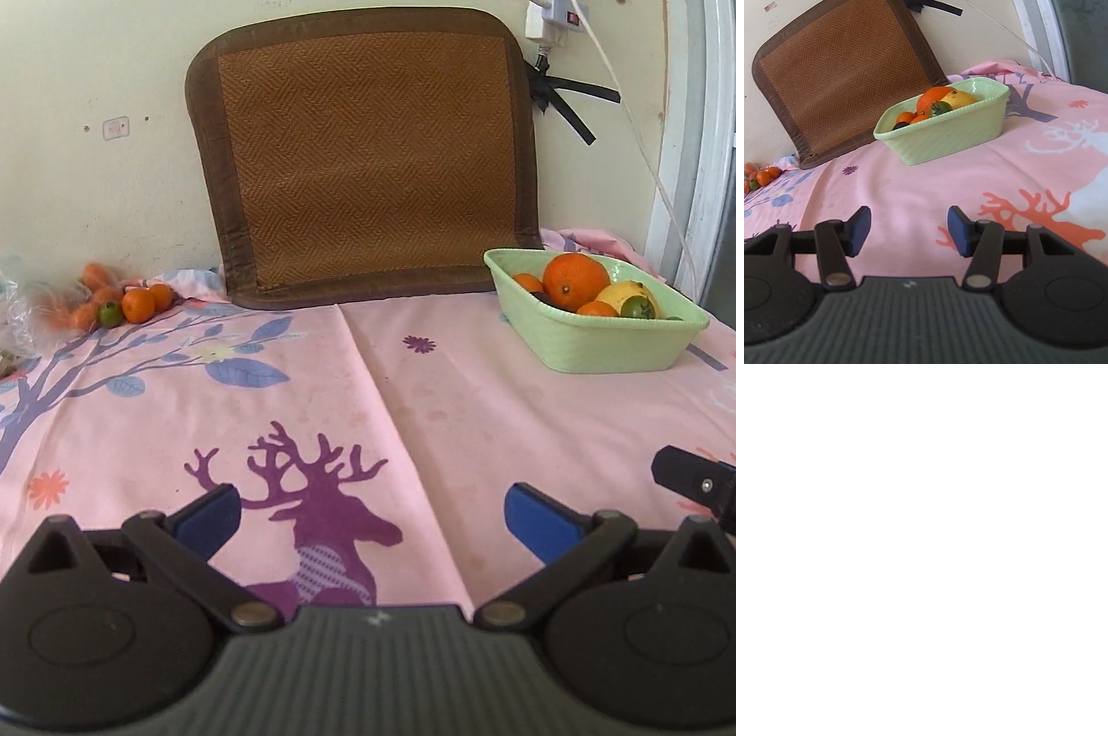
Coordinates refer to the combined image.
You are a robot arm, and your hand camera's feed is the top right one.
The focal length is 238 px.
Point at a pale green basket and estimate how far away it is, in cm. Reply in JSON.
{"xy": [945, 139], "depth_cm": 26.8}
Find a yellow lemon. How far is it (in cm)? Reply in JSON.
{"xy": [960, 98], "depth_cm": 27.6}
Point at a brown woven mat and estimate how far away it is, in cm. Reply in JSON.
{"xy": [847, 78], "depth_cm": 49.3}
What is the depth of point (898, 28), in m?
0.458
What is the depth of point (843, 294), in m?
0.050
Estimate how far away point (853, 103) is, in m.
0.517
